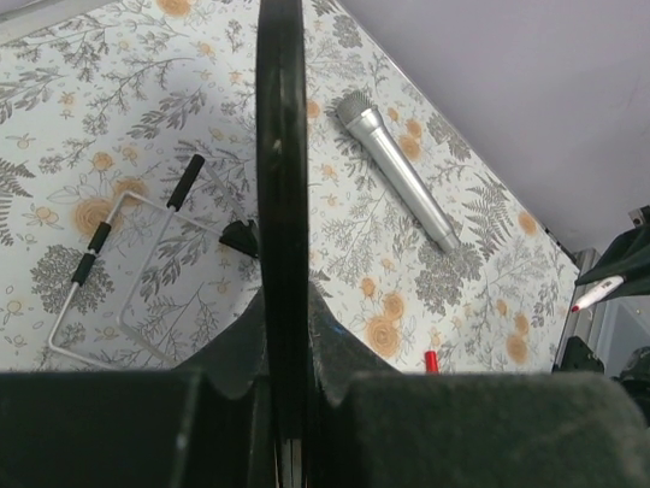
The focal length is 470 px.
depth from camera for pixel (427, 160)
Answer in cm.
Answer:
Approx. 67.9 cm.
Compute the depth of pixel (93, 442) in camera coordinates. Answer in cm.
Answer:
Approx. 3.0 cm.
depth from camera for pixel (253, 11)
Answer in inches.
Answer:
Approx. 23.6 in.
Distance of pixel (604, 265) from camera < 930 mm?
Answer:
Yes.
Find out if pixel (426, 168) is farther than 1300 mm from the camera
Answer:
No.
